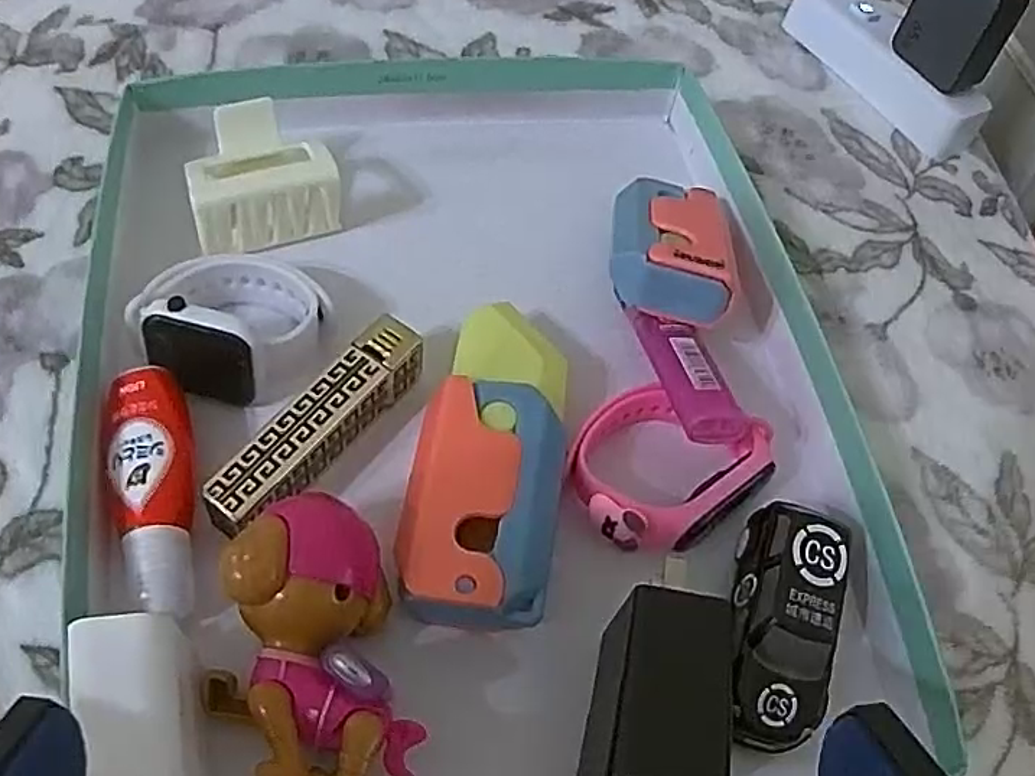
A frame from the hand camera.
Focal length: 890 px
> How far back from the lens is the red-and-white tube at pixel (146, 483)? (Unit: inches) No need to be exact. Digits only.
9
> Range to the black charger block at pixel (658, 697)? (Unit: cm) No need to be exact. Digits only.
19
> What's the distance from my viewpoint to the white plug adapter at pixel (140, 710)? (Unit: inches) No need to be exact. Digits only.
7
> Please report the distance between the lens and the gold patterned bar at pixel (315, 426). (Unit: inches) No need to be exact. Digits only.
9
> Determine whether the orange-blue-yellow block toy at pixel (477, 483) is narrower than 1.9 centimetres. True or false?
false
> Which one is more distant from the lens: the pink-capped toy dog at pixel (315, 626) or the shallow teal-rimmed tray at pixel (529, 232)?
shallow teal-rimmed tray
